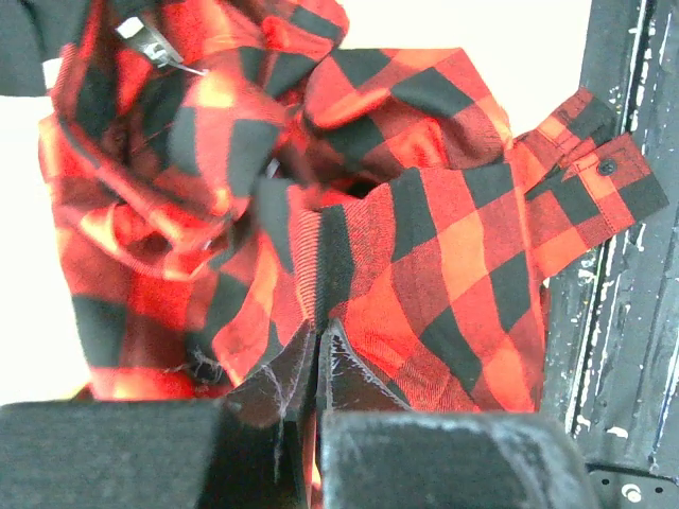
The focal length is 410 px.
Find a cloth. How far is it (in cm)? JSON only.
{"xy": [416, 225], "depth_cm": 20.8}
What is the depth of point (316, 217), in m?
0.137
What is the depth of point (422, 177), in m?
0.218
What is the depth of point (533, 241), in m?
0.314
